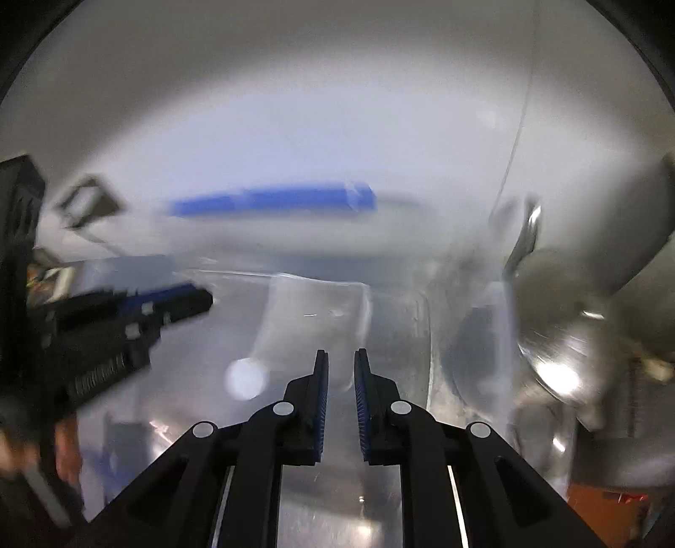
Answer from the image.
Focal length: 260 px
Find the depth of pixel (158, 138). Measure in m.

0.184 m

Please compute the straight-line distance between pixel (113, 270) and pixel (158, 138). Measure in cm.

34.4 cm

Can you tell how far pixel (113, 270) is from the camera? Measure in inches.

14.7 in

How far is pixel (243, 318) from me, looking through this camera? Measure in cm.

26.7 cm

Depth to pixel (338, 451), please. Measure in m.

0.193 m

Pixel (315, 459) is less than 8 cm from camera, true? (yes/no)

yes

